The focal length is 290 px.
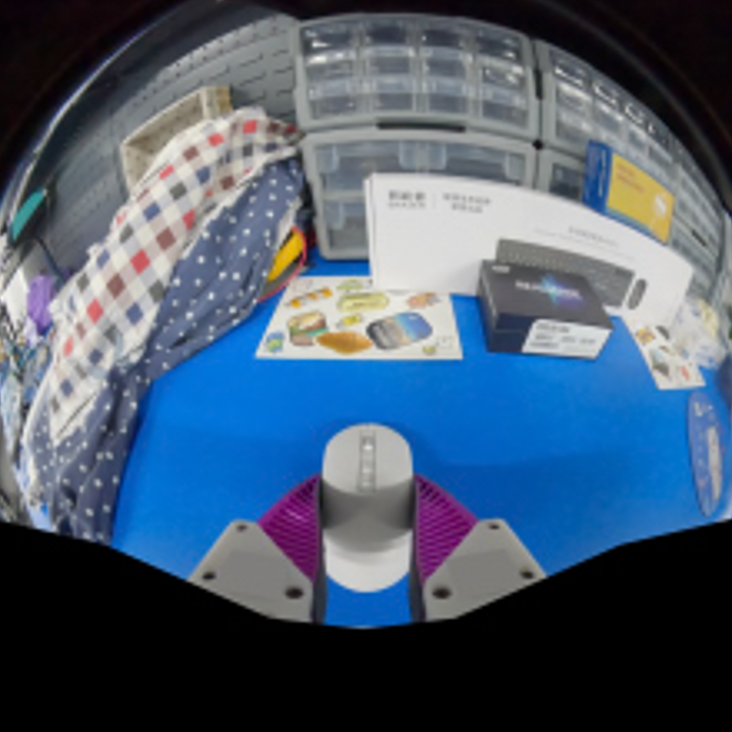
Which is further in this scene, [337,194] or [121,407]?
[337,194]

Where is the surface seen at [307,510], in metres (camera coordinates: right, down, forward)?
(-0.025, 0.062, 0.113)

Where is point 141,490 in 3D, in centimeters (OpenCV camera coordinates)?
(-21.4, 12.0, 19.3)

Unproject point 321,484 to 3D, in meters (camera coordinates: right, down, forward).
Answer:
(-0.022, 0.059, 0.135)

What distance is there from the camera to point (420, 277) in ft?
1.05

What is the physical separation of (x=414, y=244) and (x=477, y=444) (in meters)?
0.21

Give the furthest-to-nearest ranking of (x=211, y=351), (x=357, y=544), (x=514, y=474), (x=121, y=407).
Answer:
(x=211, y=351) → (x=121, y=407) → (x=514, y=474) → (x=357, y=544)

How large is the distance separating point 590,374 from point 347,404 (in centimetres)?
25.7

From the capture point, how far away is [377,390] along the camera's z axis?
0.25 metres

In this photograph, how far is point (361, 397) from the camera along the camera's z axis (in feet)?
0.82

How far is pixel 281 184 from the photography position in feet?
0.96

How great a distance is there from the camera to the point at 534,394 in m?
0.24

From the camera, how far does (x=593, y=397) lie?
0.22m

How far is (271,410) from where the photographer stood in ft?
0.81

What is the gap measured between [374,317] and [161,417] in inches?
10.15

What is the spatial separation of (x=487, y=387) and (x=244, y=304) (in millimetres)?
270

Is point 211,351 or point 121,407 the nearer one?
point 121,407

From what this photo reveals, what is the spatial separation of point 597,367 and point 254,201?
434 mm

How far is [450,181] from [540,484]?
0.28 m

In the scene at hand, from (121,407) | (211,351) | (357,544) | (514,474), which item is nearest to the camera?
(357,544)

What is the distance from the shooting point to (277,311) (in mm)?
338

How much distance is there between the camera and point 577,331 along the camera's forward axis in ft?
0.74
